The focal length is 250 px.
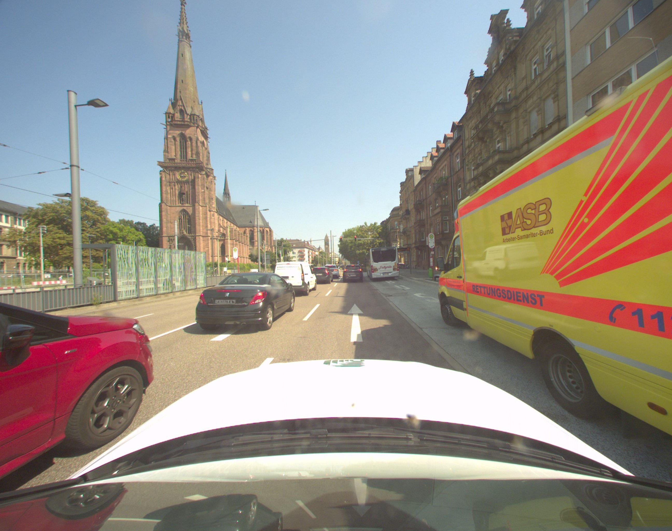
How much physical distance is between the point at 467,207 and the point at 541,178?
69.3 inches

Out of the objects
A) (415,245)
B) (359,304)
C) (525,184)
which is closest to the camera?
(525,184)

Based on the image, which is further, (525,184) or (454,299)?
(454,299)

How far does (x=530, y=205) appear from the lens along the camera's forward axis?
9.10 feet

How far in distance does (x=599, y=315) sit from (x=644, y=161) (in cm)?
116

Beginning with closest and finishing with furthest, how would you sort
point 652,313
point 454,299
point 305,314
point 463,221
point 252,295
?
point 652,313 < point 463,221 < point 454,299 < point 252,295 < point 305,314

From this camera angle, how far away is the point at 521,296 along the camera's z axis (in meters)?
3.01

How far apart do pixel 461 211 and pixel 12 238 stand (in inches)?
3190

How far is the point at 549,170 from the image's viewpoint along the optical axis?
2.42 meters

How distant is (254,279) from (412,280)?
15761 mm

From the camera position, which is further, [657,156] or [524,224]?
[524,224]

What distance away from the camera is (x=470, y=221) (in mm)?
4230

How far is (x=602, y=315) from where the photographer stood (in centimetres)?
193

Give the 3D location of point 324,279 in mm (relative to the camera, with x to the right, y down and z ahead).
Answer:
(-1382, 1311, 21034)

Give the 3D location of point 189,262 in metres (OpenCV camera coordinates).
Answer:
(-10.34, -0.11, 17.15)

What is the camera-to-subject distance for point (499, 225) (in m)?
3.43

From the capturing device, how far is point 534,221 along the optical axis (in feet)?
8.72

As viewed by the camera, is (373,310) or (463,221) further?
(373,310)

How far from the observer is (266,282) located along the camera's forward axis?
6.38 metres

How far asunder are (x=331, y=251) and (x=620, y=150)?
59.9 meters

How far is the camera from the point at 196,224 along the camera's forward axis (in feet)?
241

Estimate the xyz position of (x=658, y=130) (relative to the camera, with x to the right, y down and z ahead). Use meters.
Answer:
(1.93, -0.80, 1.53)

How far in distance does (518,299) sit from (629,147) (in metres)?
1.83
